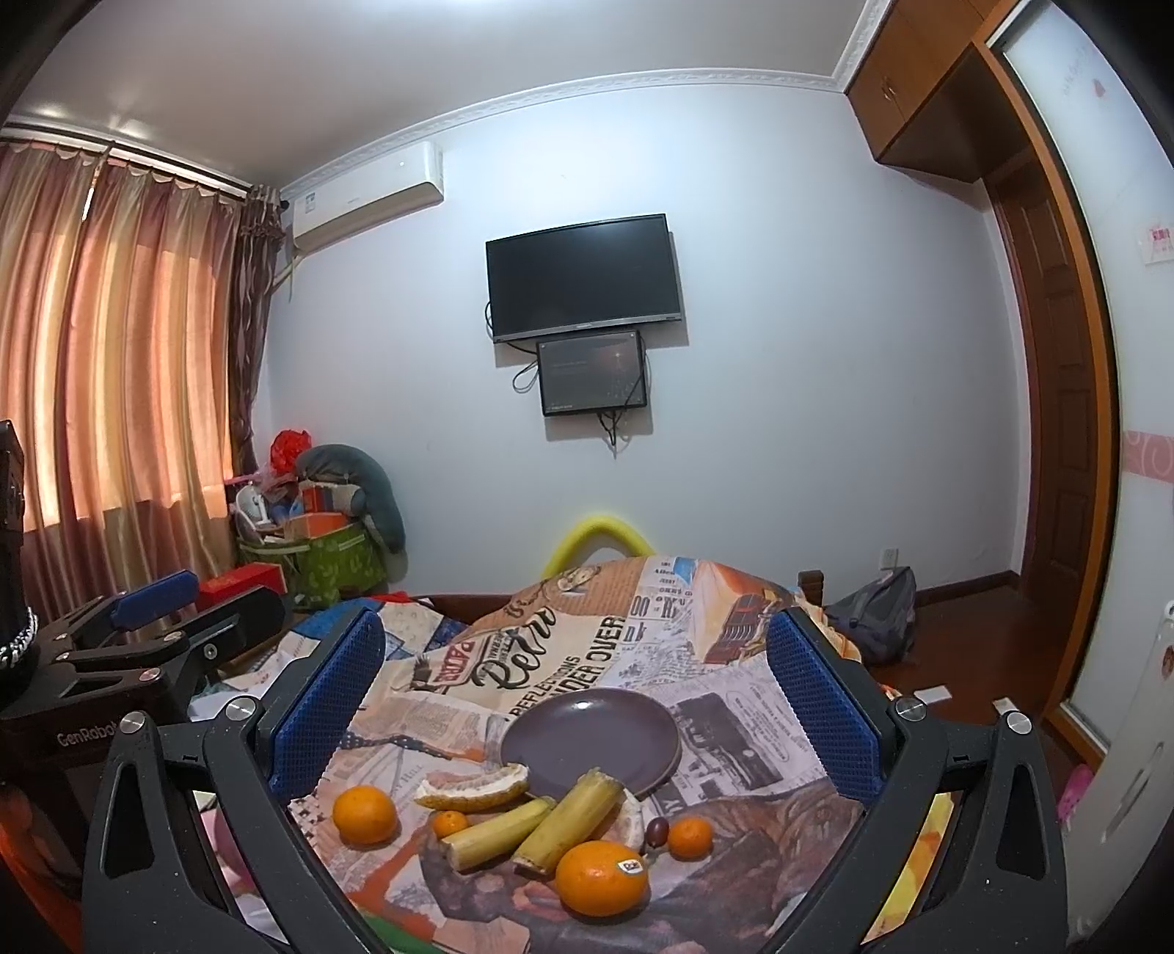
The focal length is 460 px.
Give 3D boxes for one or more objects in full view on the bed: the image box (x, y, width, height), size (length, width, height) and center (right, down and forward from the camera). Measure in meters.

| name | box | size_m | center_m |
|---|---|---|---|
| orange fruit | [667, 818, 46, 42] | [0.033, 0.024, 0.031] | [0.087, 0.293, 0.271] |
| orange fruit | [332, 785, 66, 61] | [0.058, 0.043, 0.040] | [-0.194, 0.305, 0.281] |

